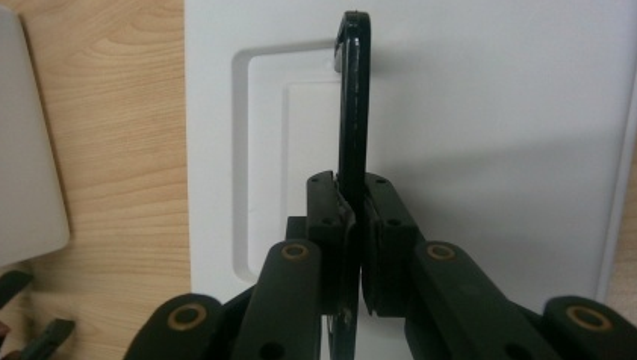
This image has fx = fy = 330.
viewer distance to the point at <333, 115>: 0.136 metres
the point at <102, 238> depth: 0.273 metres
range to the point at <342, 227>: 0.079 metres
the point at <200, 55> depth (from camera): 0.159 metres
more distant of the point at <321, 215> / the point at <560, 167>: The point at <560, 167>
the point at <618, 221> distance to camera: 0.109 metres
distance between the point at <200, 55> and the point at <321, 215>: 0.119 metres
